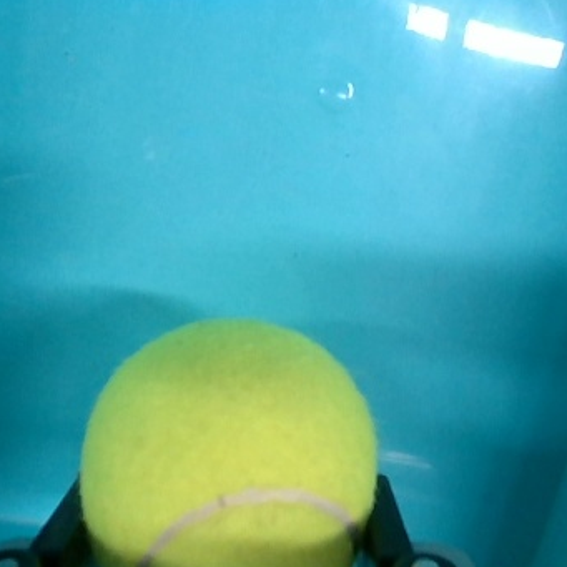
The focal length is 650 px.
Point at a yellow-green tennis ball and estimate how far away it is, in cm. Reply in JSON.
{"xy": [230, 461], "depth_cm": 12.2}
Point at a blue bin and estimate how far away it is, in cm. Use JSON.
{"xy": [463, 127], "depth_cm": 19.0}
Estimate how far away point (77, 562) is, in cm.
12.9
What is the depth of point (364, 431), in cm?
14.1
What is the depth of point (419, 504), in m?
0.221
